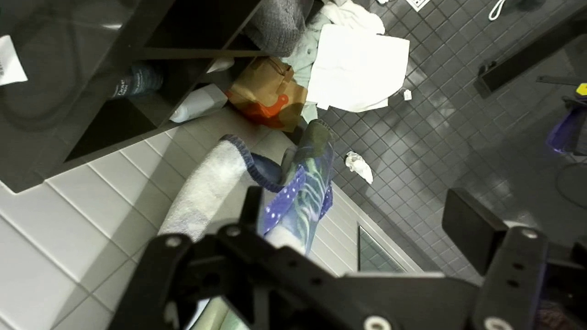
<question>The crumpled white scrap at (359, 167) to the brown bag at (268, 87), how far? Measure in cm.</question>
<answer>50.7 cm</answer>
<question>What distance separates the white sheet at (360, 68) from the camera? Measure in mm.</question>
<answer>1160 mm</answer>
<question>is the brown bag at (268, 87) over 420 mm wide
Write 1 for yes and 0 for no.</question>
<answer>0</answer>
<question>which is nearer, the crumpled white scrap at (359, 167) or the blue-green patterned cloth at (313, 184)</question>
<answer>the blue-green patterned cloth</answer>
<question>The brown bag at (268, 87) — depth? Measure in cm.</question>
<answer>100.5 cm</answer>
